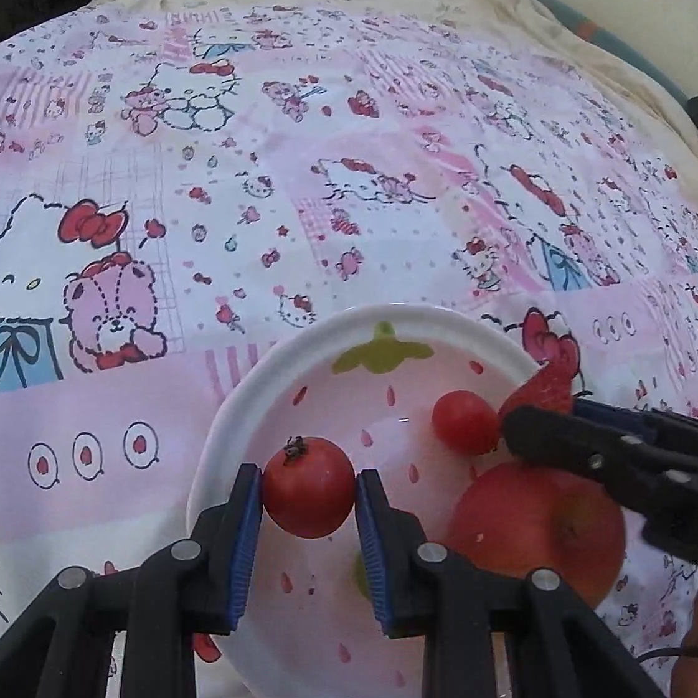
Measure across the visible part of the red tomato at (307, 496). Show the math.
True span ≈ 3.2 cm
Edge pixels: (307, 438), (307, 538)
Span in the image = 538 − 438 = 100 px
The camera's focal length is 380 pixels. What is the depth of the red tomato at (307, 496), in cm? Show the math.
Distance = focal length × true span / span in the image = 380 × 3.2 / 100 = 12.2 cm
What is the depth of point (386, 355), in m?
0.176
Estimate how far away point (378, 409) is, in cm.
17.8
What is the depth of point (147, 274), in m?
0.162
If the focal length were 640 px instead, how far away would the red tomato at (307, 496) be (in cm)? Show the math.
Distance = focal length × true span / span in the image = 640 × 3.2 / 100 = 20.5 cm
